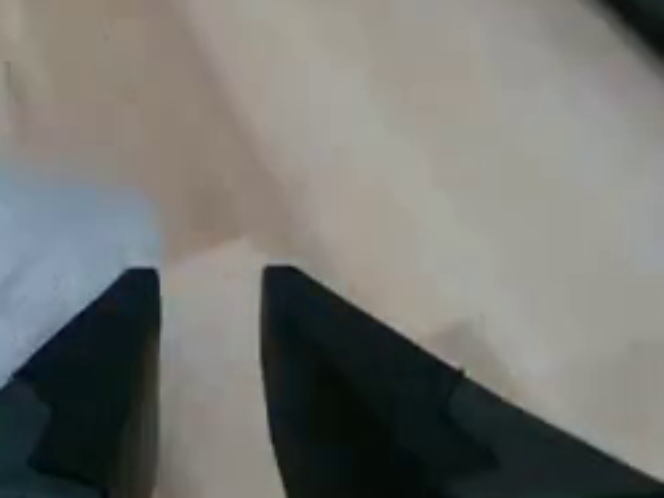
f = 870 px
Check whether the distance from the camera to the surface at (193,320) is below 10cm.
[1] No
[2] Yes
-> [1] No
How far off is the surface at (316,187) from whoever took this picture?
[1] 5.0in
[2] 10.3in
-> [2] 10.3in
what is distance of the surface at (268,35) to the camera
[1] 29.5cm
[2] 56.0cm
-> [1] 29.5cm
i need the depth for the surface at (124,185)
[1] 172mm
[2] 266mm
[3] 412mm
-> [2] 266mm
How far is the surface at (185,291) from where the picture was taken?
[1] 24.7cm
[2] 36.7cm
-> [1] 24.7cm
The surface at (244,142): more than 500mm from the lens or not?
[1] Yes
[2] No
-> [2] No
